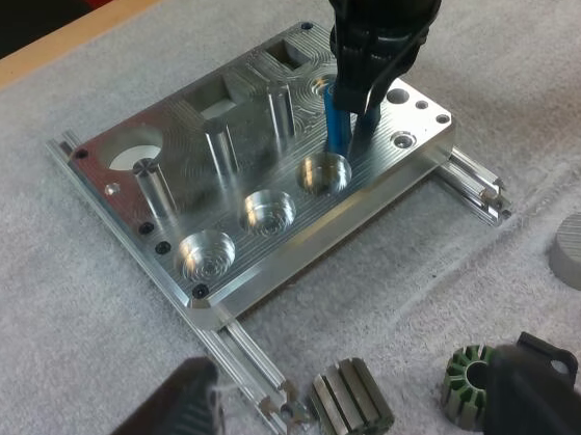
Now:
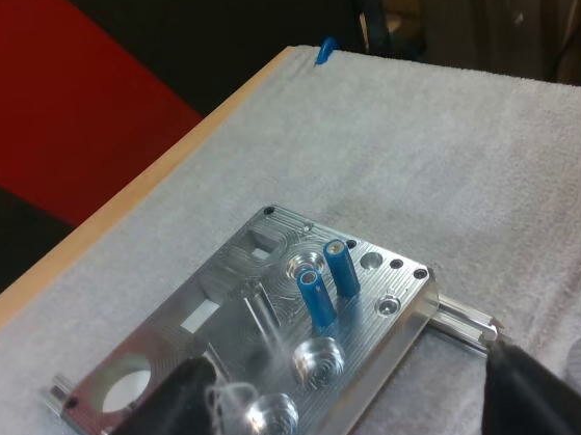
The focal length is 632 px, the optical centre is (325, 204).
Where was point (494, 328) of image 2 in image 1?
[496, 188]
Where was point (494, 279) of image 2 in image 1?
[508, 148]
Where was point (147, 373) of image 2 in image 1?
[157, 148]
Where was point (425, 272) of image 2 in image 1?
[448, 118]
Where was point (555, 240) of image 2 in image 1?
[579, 126]
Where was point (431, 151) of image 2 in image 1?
[482, 13]
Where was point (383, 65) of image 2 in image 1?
out of view
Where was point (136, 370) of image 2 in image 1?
[148, 143]
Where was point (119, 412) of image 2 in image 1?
[126, 173]
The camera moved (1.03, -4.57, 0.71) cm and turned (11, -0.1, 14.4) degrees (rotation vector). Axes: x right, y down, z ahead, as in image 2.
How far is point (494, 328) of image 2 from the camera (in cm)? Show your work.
In image 1: (496, 188)
Lens distortion: small
Corrected for the turn = (496, 188) rotated by (-11, 0.1, -14.4) degrees = (504, 266)
Shift in y = 266 − 328 = -62 px
Pixels from centre = 266 − 204 = 62 px
Depth = (focal length × move down − pixels from centre × move ahead) / shift = (632 × (-4.57) − 62 × 0.71) / (-62) = (-2888.24 − 44.02) / (-62) = -2932.26 / (-62) = 47.3 cm
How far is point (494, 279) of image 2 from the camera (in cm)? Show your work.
In image 1: (508, 148)
Lens distortion: small
Corrected for the turn = (508, 148) rotated by (-11, 0.1, -14.4) degrees = (504, 225)
Shift in y = 225 − 279 = -54 px
Pixels from centre = 225 − 204 = 21 px
Depth = (focal length × move down − pixels from centre × move ahead) / shift = (632 × (-4.57) − 21 × 0.71) / (-54) = (-2888.24 − 14.91) / (-54) = -2903.15 / (-54) = 53.8 cm
